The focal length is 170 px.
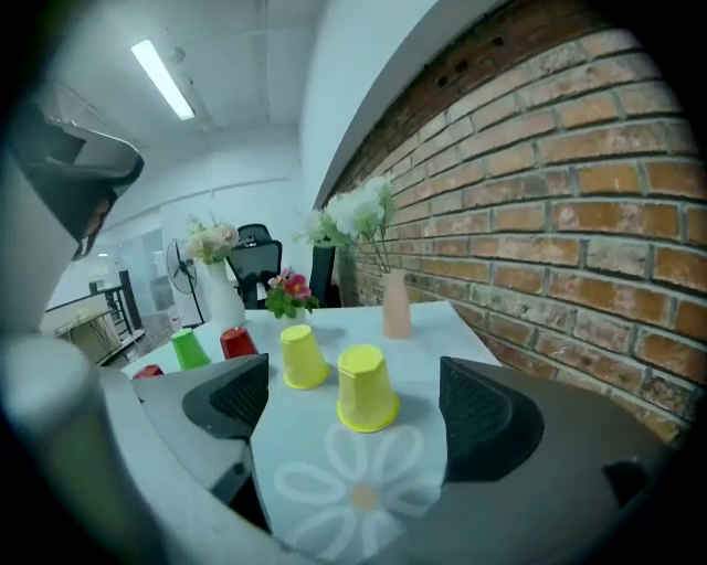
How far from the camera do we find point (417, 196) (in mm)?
496

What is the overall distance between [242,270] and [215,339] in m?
1.219

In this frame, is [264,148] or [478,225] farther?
[264,148]

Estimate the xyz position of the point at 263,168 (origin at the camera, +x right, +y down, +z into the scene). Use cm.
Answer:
(-141.6, -173.6, 215.0)

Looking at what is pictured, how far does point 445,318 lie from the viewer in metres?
0.349

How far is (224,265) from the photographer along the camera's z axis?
42.4 centimetres

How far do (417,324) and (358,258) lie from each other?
2.617 ft

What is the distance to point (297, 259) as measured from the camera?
2.544 meters

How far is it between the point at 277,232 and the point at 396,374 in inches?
104.20

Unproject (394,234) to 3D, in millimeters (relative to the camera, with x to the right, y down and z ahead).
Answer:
(168, -182, 662)

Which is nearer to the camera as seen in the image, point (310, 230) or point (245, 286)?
point (310, 230)

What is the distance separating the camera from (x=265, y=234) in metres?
1.439

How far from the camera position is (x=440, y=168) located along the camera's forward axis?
380mm

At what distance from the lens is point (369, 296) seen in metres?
1.027

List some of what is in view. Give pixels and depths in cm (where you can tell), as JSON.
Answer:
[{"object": "red cup", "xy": [236, 342], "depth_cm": 22.4}, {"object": "green cup", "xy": [187, 347]}]

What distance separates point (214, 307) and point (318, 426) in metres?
0.459

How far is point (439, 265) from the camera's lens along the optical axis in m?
0.466

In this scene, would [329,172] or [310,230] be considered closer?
[310,230]
